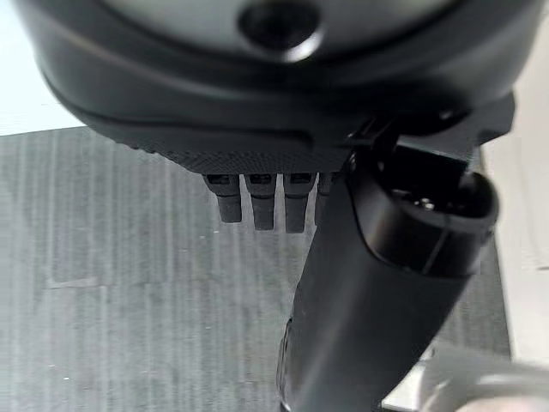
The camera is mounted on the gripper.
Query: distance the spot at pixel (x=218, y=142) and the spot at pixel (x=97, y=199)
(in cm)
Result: 66.9
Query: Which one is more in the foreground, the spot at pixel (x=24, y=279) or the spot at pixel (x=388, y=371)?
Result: spot at pixel (x=388, y=371)
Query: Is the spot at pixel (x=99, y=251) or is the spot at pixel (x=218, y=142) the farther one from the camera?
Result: spot at pixel (x=99, y=251)
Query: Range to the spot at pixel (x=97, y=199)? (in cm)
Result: 59.0
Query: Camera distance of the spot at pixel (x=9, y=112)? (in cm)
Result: 59.4
